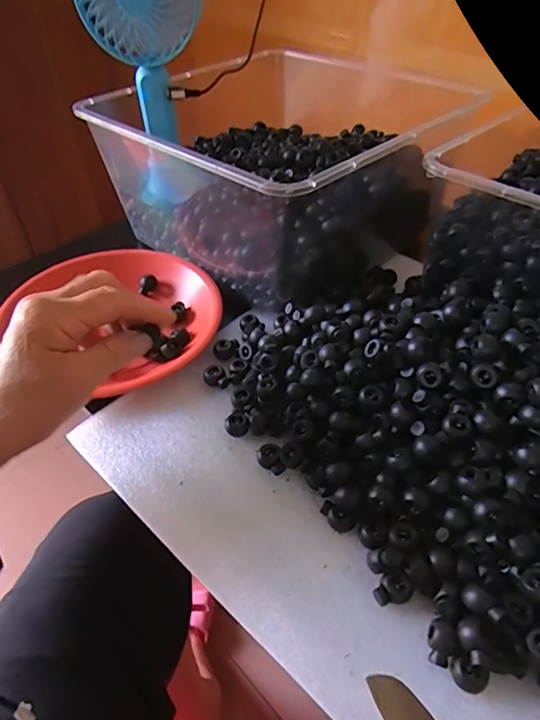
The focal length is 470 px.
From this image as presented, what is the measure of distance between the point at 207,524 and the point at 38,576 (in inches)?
12.15

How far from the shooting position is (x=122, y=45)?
0.427m

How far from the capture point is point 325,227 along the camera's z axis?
394 millimetres

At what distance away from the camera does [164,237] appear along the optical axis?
49.8 cm

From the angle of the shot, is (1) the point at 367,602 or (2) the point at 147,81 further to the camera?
(2) the point at 147,81

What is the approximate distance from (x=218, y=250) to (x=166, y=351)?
10.9 centimetres

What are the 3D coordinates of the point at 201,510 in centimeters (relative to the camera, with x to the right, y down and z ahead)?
(-4.6, 10.0, 31.5)

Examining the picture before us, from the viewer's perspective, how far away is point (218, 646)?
900 millimetres

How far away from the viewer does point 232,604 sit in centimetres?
27.5

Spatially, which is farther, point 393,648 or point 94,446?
point 94,446

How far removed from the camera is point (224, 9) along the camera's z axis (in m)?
0.732

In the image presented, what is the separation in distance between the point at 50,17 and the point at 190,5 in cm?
72.4

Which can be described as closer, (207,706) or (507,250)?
(507,250)

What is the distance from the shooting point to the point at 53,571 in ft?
1.651

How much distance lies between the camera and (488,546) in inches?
10.33

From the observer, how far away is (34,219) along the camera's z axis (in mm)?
1541

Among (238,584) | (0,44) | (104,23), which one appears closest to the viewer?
(238,584)

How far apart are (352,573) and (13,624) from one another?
36.9cm

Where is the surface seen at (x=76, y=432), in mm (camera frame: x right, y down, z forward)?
(-146, 55, 356)

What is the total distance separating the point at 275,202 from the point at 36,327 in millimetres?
243

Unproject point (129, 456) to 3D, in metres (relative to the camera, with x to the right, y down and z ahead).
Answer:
(-0.101, 0.070, 0.341)

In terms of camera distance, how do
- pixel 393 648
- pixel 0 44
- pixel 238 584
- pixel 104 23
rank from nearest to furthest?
pixel 393 648 → pixel 238 584 → pixel 104 23 → pixel 0 44

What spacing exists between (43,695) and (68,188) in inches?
56.43
